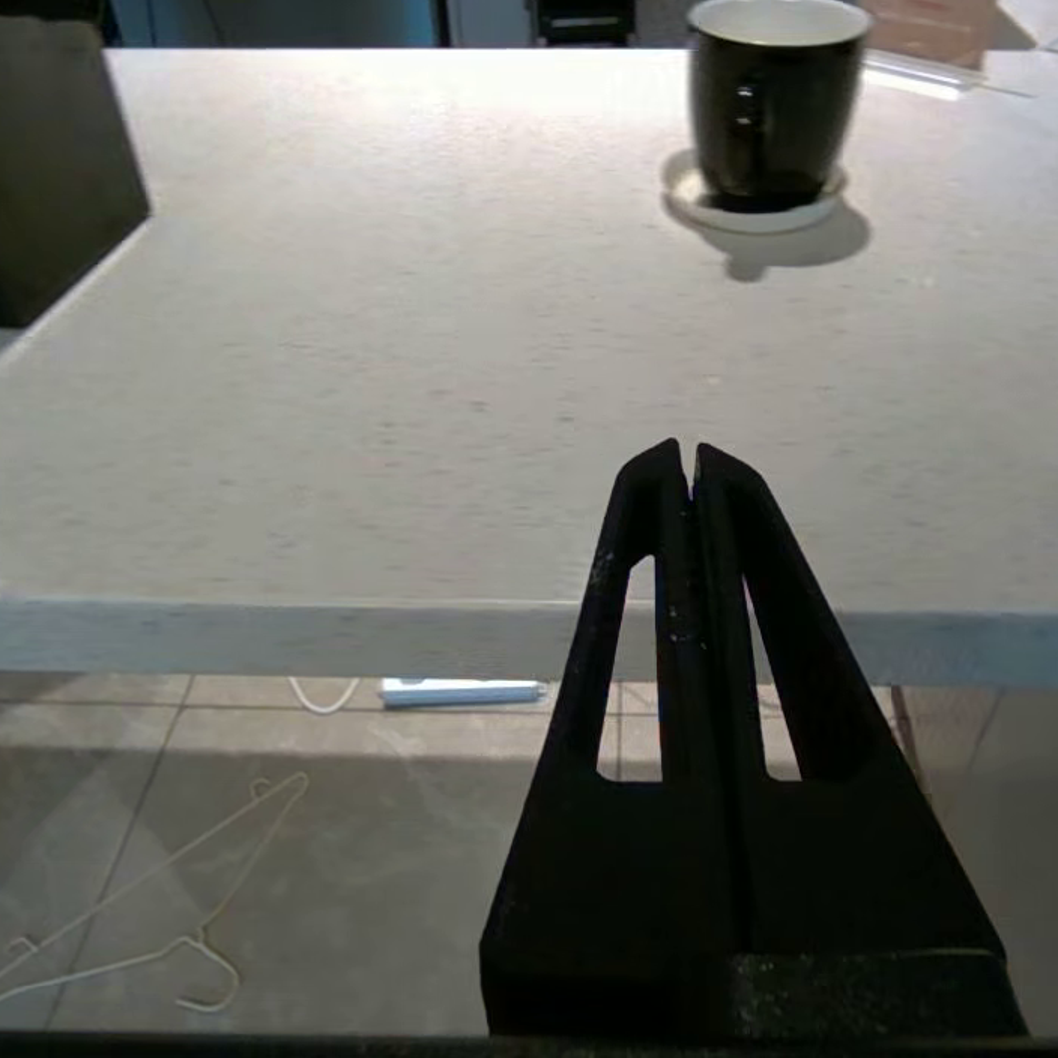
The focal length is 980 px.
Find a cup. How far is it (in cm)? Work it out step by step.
Position in the image: (779, 41)
Edges: (690, 104), (854, 101)
Size in the image = √((854 - 690)² + (104 - 101)²) = 164 px
Real size ≈ 8.2 cm
Distance from the camera = focal length · real size / size in the image = 980 · 8.2 / 164 = 49.0 cm
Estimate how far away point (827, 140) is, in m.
0.50
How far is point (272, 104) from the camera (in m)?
0.68
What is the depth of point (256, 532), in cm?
35.4
